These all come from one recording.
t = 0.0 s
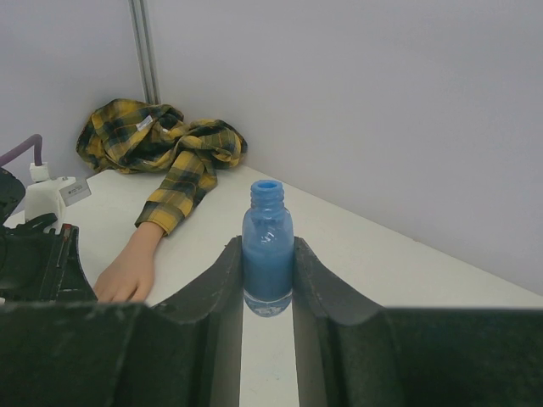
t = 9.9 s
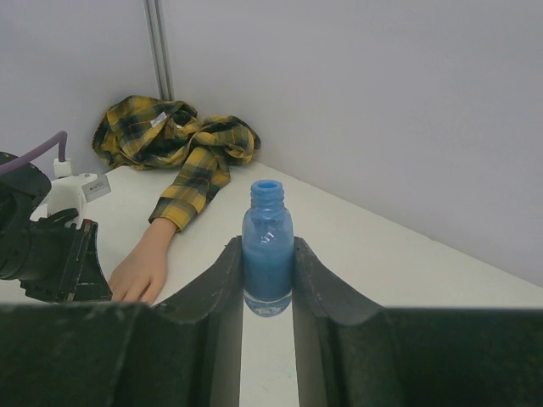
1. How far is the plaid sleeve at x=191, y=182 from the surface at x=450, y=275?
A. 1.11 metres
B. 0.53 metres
B
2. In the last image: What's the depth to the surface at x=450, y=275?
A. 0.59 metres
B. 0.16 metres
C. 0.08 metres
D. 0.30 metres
A
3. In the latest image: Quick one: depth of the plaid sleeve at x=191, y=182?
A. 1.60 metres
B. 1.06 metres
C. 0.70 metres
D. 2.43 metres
C
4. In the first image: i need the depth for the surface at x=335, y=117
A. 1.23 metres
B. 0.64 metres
B
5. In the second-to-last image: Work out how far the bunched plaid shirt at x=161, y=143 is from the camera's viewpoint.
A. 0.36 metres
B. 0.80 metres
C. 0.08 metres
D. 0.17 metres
B
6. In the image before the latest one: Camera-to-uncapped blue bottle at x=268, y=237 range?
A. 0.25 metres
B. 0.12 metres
B
